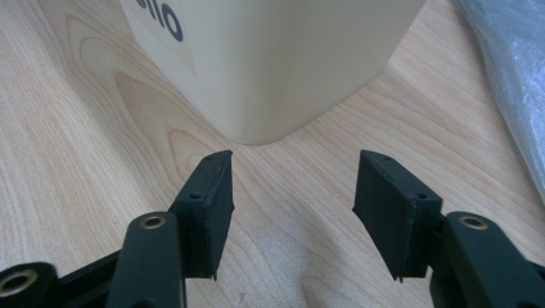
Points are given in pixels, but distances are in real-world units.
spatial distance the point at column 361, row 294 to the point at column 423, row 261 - 5.2 cm.
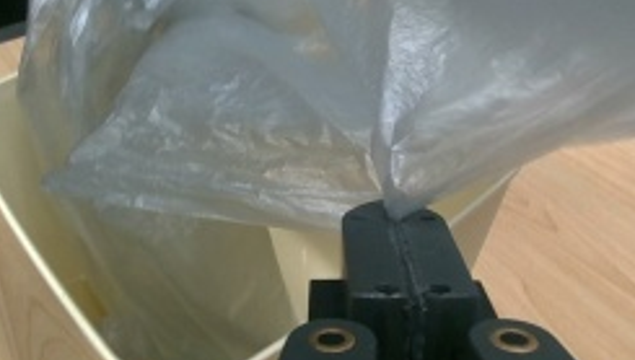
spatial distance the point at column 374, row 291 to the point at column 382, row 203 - 3.5 cm.
